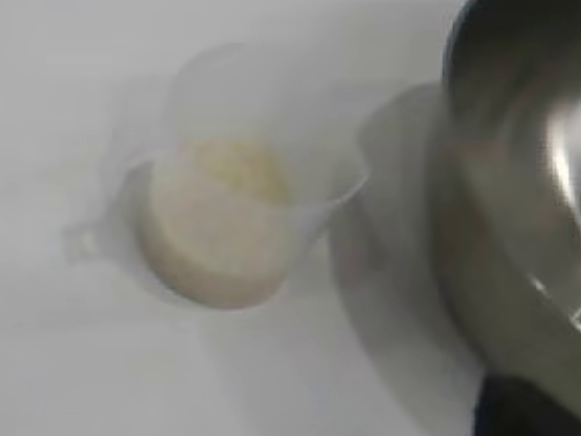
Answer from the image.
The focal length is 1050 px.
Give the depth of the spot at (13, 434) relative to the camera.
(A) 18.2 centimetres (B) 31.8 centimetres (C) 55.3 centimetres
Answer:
B
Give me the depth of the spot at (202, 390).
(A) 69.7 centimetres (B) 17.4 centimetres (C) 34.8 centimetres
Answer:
C
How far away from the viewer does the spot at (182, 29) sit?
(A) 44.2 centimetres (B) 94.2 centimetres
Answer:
A
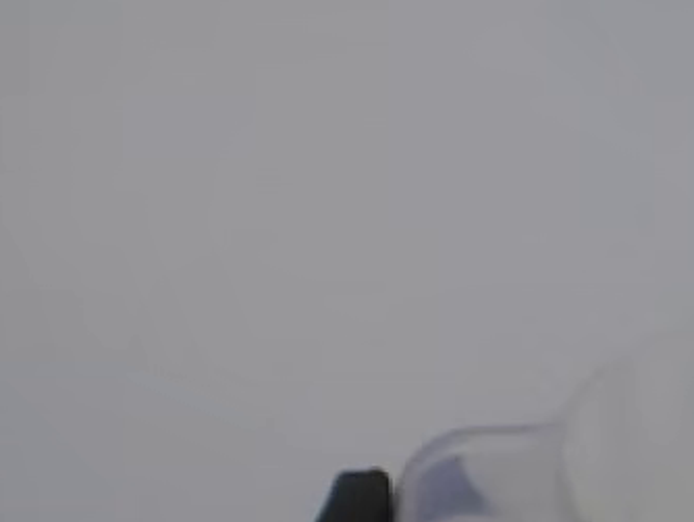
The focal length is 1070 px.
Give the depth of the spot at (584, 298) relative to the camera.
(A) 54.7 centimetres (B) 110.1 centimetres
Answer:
A
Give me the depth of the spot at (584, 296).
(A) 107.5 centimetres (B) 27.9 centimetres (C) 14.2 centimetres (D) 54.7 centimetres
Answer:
D
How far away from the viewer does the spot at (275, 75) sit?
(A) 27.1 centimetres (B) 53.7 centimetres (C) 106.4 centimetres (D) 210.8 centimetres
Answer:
B
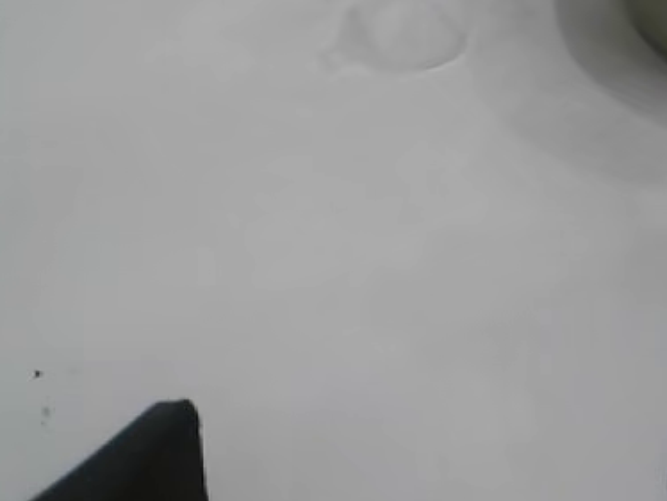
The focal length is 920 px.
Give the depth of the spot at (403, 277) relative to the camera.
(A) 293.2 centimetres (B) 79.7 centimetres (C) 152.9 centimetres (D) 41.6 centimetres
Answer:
D
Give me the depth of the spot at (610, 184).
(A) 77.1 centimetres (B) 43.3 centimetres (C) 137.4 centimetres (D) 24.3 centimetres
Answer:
B
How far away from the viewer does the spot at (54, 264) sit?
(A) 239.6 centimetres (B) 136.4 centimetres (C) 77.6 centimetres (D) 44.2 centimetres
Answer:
D
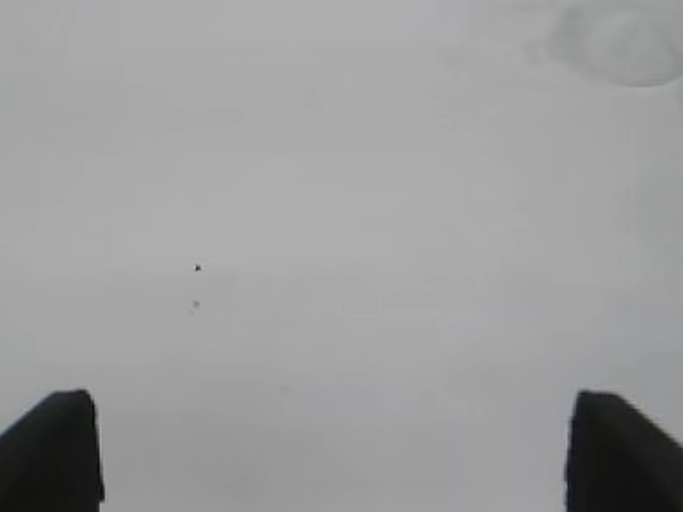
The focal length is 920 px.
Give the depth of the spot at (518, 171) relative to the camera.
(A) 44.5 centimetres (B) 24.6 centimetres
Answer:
A
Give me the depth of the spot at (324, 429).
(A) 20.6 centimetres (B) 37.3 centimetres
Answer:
B
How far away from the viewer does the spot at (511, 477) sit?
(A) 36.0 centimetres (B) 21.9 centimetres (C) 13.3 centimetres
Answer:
A
